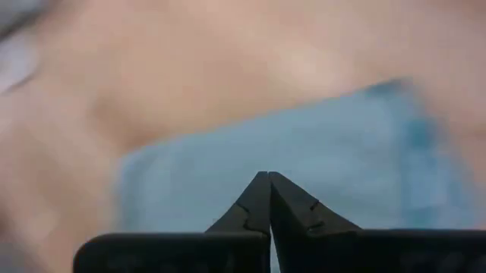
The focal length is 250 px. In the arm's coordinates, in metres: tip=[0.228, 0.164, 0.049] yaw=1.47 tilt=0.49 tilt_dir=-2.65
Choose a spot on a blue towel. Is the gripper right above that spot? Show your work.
Blue towel: at (355, 145)
Where the gripper would land: (286, 167)
Gap right in the picture ~ 0.045 m
Gap up in the picture ~ 0.016 m
Picture right, in the arm's axes = (cos(yaw), sin(yaw)) = (cos(1.47), sin(1.47)) = (0.101, 0.995)
Picture up, in the arm's axes = (-sin(yaw), cos(yaw)) = (-0.995, 0.101)
Move = gap right * picture right + gap up * picture up = 0.045 * (0.101, 0.995) + 0.016 * (-0.995, 0.101) = (-0.011, 0.046) m
Goal = tip + move = (0.228, 0.164) + (-0.011, 0.046) = (0.217, 0.210) m
Distance to move = sqrt((-0.011)**2 + 0.046**2) = 0.047 m
Lined up (within 0.02 m)? 0.047 >= 0.02, so no
